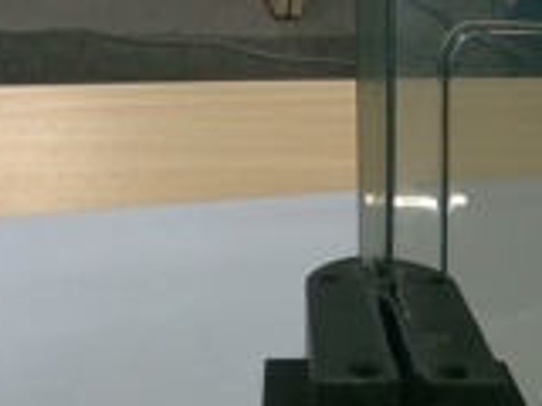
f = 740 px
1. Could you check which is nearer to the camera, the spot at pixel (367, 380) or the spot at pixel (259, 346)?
spot at pixel (367, 380)
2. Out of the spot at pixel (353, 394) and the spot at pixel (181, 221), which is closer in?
spot at pixel (353, 394)
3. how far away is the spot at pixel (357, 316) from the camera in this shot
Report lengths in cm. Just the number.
9.1
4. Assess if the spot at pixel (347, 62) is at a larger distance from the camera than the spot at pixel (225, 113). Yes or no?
yes
